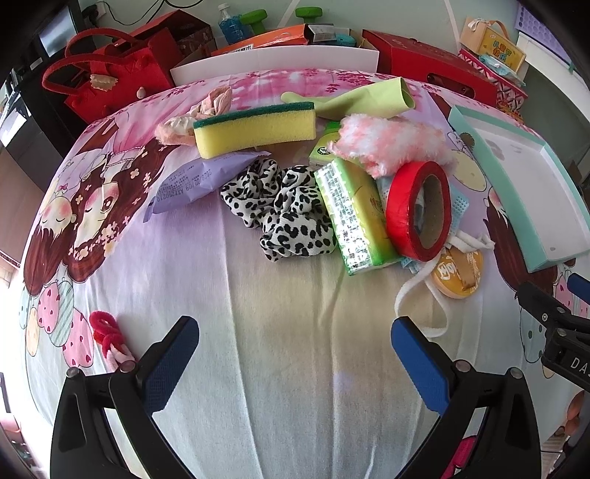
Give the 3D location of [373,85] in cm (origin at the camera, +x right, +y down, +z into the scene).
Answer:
(6.1, -13.0, 13.2)

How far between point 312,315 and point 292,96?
0.801ft

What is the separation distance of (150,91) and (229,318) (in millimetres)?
507

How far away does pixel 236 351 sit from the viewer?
0.13 m

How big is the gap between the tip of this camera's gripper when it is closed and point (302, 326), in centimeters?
1.0

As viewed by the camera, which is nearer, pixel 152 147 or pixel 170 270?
pixel 170 270

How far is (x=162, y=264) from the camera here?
15.1 cm

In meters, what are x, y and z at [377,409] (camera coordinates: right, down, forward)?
(0.050, 0.094, 0.106)

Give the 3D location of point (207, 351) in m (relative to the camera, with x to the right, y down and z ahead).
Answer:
(-0.055, 0.062, 0.126)

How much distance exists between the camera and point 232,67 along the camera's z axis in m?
0.31

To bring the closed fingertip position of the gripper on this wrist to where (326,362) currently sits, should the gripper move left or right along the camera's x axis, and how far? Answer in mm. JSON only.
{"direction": "right", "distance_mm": 19}

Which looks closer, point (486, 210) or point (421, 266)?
point (421, 266)

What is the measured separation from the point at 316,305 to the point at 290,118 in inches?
5.16

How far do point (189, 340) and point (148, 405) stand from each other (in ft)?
0.15

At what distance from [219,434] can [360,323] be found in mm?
116

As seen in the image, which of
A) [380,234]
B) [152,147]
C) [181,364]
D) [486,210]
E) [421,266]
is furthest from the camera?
[152,147]

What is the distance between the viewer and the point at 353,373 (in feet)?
0.39

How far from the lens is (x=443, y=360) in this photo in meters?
0.07

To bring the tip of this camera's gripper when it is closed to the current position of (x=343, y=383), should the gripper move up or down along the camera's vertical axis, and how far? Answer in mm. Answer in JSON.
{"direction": "down", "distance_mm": 41}

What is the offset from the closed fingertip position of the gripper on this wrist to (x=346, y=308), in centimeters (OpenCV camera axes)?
(3.3, -0.1, 0.3)

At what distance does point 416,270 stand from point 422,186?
58 mm

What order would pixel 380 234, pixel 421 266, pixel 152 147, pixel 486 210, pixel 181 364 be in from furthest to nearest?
pixel 152 147 > pixel 486 210 > pixel 421 266 > pixel 380 234 > pixel 181 364

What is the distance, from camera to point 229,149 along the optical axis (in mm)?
148

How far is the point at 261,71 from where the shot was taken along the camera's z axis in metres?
0.30

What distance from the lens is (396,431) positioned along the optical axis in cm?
9.8

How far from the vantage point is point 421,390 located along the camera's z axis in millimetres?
68

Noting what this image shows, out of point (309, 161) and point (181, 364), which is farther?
point (309, 161)
